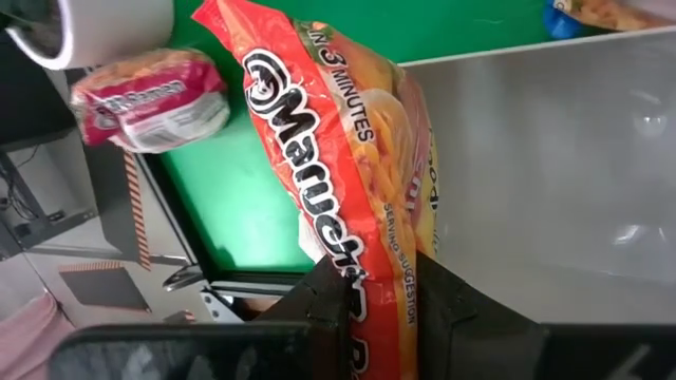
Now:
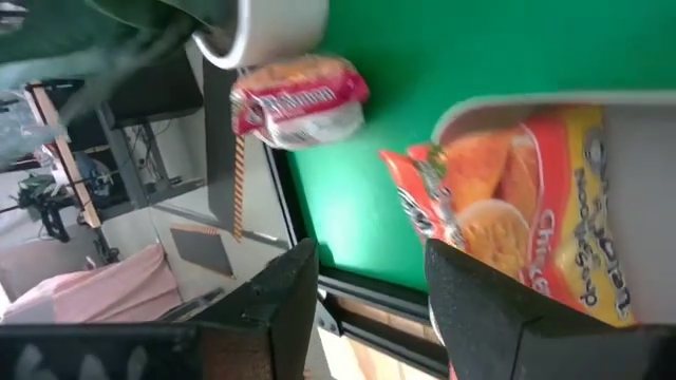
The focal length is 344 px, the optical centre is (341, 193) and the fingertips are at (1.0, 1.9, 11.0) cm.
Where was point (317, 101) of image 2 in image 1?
[168, 95]
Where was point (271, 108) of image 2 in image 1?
[120, 108]
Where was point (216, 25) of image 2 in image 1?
[35, 21]
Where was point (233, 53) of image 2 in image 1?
[64, 51]
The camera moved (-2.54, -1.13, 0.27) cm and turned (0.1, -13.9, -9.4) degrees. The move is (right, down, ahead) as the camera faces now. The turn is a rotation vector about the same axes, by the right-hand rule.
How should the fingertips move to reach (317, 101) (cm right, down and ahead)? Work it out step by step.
In image 1: (168, 95)
Lens distortion: small
Corrected for the turn = (168, 95) rotated by (-0.1, 13.9, 9.4) degrees = (279, 85)
Parallax in x = 279 − 317 = -38 px
Pixels from centre = 279 − 341 = -62 px
Depth = (focal length × move right − pixels from centre × move ahead) / parallax = (344 × (-2.54) − (-62) × 0.27) / (-38) = (-873.76 − (-16.74)) / (-38) = -857.02 / (-38) = 22.6 cm
Right of the camera = (x − centre x) × depth / focal length = (317 − 341) × 22.6 / 344 = -1.6 cm
Down from the camera = (y − centre y) × depth / focal length = (101 − 193) × 22.6 / 344 = -6.0 cm
From the fingertips = (right, down, depth) − fingertips = (-1.6, -6.0, 22.6) − (1.0, 1.9, 11.0) = (-2.6, -7.9, 11.6) cm
Between the fingers? no
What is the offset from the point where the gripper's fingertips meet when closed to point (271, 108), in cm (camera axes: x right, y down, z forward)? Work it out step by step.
In image 1: (120, 108)
Lens distortion: small, but the shift is too small to rely on once the turn is undone
Depth by eye ≈ 23.4 cm
Right of the camera = (x − centre x) × depth / focal length = (271 − 341) × 23.4 / 344 = -4.8 cm
Down from the camera = (y − centre y) × depth / focal length = (108 − 193) × 23.4 / 344 = -5.8 cm
From the fingertips = (right, down, depth) − fingertips = (-4.8, -5.8, 23.4) − (1.0, 1.9, 11.0) = (-5.8, -7.7, 12.4) cm
Between the fingers? no
